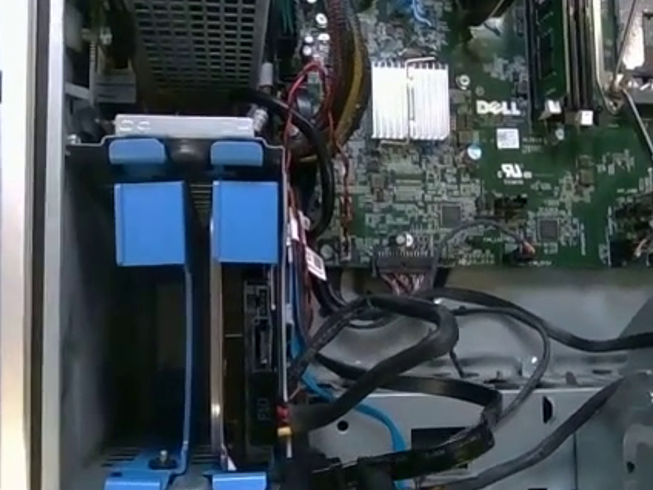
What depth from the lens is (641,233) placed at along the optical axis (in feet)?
1.225

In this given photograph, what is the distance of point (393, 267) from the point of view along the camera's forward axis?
33.9 cm

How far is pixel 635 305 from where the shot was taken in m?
0.377

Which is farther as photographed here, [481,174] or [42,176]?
[481,174]

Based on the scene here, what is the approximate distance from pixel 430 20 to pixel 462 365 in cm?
20.0

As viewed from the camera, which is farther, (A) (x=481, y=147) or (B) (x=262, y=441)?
(A) (x=481, y=147)

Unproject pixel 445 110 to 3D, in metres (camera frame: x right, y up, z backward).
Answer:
(0.067, 0.075, -0.358)

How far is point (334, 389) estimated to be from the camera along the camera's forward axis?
0.776 feet

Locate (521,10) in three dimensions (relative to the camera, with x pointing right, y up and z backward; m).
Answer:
(0.114, 0.137, -0.379)

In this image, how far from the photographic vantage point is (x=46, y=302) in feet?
0.562

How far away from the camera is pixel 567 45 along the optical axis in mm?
361

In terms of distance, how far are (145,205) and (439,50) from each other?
23.7cm

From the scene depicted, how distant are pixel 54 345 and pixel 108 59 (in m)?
0.109

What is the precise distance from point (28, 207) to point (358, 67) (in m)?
0.199

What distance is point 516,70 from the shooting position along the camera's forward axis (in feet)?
1.230

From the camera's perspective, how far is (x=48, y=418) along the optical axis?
6.55 inches

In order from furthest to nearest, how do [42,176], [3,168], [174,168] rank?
1. [3,168]
2. [174,168]
3. [42,176]

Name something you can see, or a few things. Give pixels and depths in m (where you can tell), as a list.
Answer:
- disk (253, 330): 0.195 m
- blue wire (365, 416)
